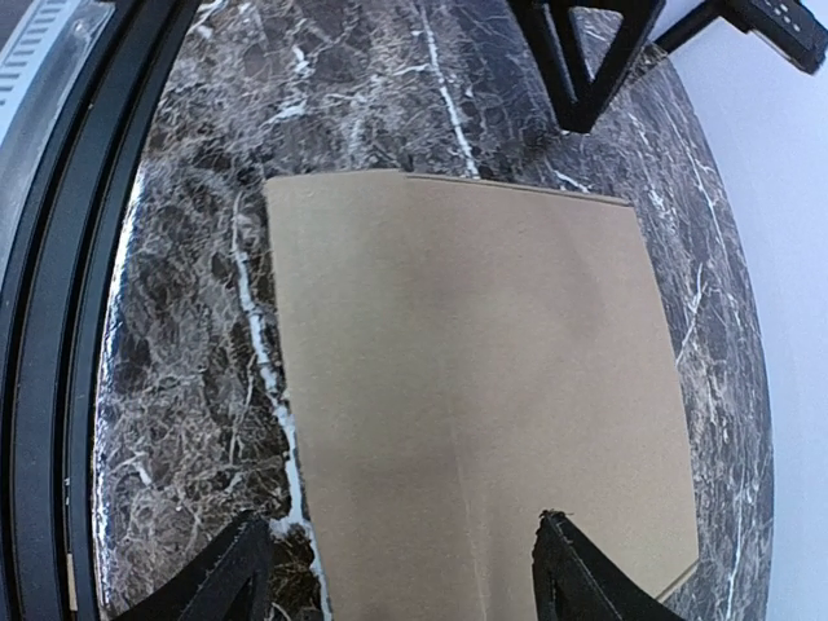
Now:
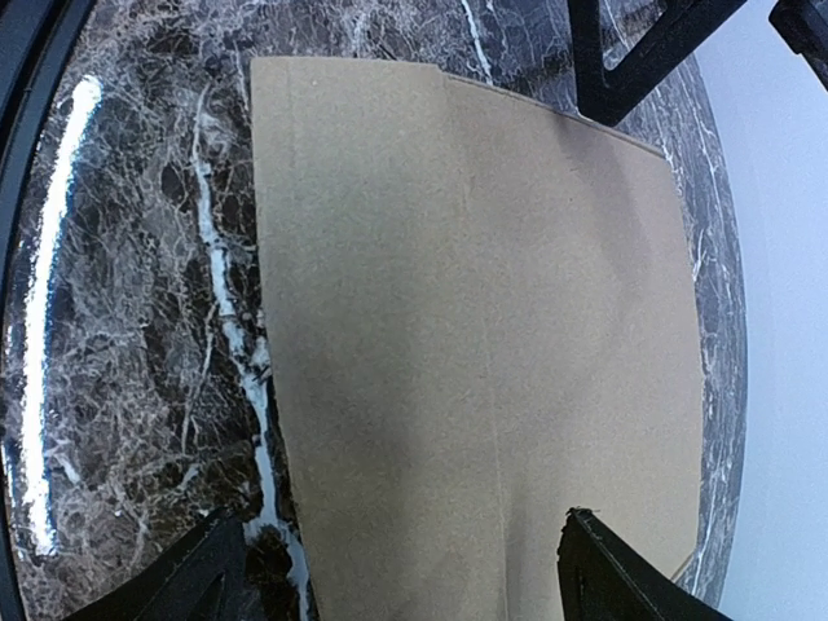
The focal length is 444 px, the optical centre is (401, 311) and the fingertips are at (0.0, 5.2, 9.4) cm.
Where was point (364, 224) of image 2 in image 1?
[348, 290]
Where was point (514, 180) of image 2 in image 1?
[464, 248]
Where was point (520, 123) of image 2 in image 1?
[472, 202]
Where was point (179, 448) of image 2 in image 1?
[227, 460]
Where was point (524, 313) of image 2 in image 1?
[476, 348]
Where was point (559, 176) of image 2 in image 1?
[508, 239]
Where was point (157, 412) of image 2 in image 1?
[211, 433]
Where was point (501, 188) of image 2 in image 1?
[452, 255]
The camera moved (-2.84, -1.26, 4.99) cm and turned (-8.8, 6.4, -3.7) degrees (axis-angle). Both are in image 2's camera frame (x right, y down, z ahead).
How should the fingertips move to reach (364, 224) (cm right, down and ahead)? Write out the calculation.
In image 1: (348, 290)
Lens distortion: small
With the camera's turn undone = (348, 290) rotated by (8.8, -6.4, 3.7) degrees = (299, 214)
Parallax in x = 299 − 364 = -65 px
Pixels from centre = 299 − 401 = -102 px
Depth = (focal length × move right − pixels from centre × move ahead) / parallax = (444 × (-2.84) − (-102) × 4.99) / (-65) = (-1260.96 − (-508.98)) / (-65) = -751.98 / (-65) = 11.6 cm
Right of the camera = (x − centre x) × depth / focal length = (364 − 401) × 11.6 / 444 = -1.0 cm
Down from the camera = (y − centre y) × depth / focal length = (224 − 311) × 11.6 / 444 = -2.3 cm
Offset = (right, down, depth) − fingertips = (-1.0, -2.3, 11.6) − (0.0, 5.2, 9.4) = (-1.0, -7.5, 2.2) cm
If I closed now, would that point be between the fingertips? no
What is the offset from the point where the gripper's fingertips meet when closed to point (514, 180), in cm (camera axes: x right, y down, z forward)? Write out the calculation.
In image 1: (464, 248)
Lens distortion: small
With the camera's turn undone = (464, 248) rotated by (8.8, -6.4, 3.7) degrees = (421, 180)
Parallax in x = 421 − 514 = -93 px
Pixels from centre = 421 − 401 = 20 px
Depth = (focal length × move right − pixels from centre × move ahead) / parallax = (444 × (-2.84) − 20 × 4.99) / (-93) = (-1260.96 − 99.8) / (-93) = -1360.76 / (-93) = 14.6 cm
Right of the camera ≈ 3.9 cm
Down from the camera ≈ -4.5 cm
Offset = (right, down, depth) − fingertips = (3.9, -4.5, 14.6) − (0.0, 5.2, 9.4) = (3.9, -9.7, 5.2) cm
If I closed now, would that point be between the fingertips? no
